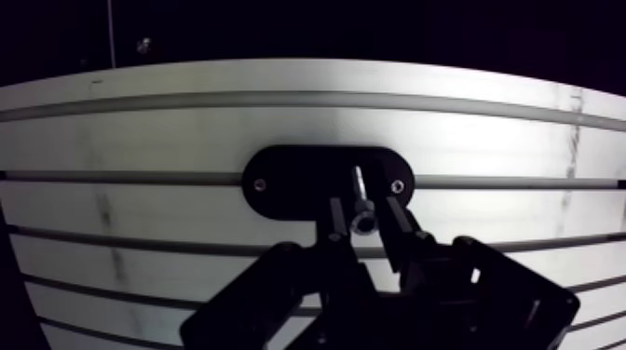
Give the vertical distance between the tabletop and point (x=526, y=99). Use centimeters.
0.0 cm.
